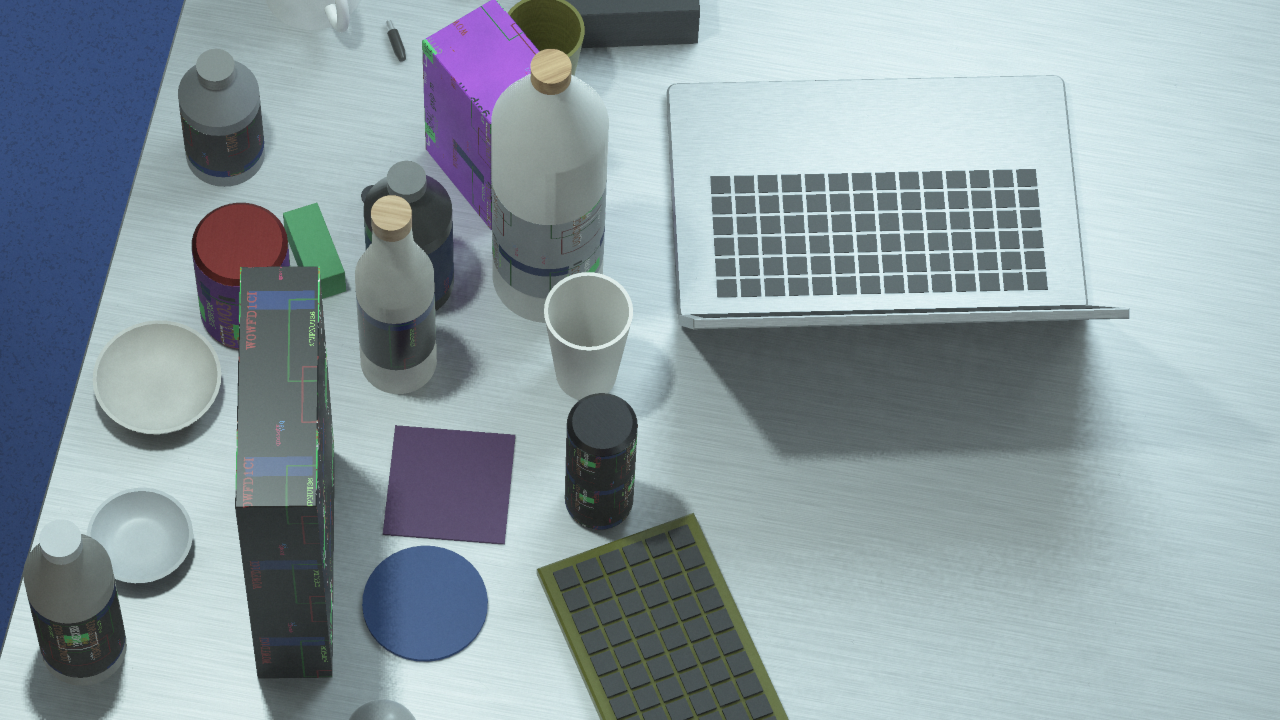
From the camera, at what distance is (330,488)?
10.339 ft

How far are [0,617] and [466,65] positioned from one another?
1.13 m

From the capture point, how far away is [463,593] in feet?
10.46

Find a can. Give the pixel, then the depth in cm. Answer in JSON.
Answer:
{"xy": [600, 461], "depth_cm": 311.2}

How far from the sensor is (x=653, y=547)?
10.485ft

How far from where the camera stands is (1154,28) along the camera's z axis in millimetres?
3451

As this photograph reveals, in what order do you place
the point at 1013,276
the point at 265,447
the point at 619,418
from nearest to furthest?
the point at 265,447 → the point at 619,418 → the point at 1013,276

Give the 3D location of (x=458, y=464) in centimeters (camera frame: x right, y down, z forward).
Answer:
(-14.1, 8.1, 324.1)

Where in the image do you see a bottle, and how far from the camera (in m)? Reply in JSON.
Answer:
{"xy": [74, 605], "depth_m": 3.028}

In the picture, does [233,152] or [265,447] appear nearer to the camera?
[265,447]

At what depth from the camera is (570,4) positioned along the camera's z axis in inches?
131.47

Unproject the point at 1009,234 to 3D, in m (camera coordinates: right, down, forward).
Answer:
(0.295, -0.100, 3.339)

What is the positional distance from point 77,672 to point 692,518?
1.582 feet

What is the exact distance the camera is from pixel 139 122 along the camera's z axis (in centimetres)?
438.6

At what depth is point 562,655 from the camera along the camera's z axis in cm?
317.0

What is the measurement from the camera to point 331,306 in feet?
10.85

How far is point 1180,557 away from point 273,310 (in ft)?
2.45

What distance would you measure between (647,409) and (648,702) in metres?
0.26

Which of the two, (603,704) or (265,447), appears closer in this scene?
(265,447)
